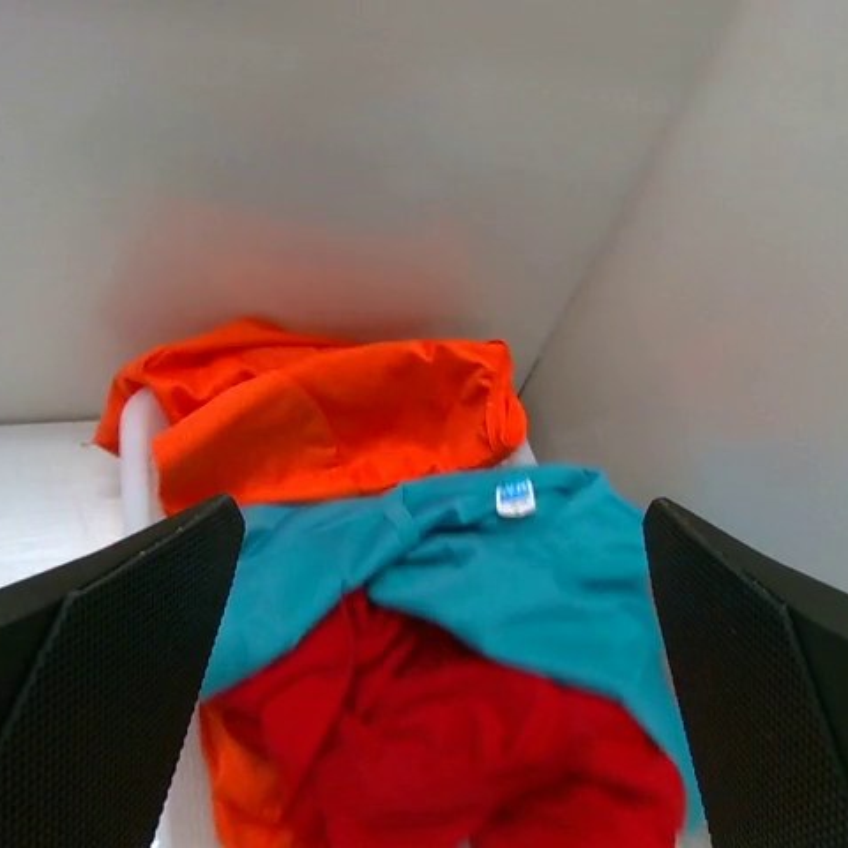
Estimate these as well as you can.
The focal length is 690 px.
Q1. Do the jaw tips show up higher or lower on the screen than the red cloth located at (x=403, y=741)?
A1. In the photo, the jaw tips appear higher than the red cloth located at (x=403, y=741).

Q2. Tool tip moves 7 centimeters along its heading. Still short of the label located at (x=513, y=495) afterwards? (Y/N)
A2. Y

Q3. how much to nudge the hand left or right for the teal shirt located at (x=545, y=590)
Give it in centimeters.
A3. Something like 5.0 centimeters to the right.

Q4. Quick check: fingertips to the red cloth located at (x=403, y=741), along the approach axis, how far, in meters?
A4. Around 0.023 meters forward.

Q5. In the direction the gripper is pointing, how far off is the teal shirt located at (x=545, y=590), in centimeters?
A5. 10.1 centimeters ahead.

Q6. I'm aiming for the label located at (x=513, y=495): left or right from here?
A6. right

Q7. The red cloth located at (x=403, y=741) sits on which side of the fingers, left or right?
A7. Easy: left.

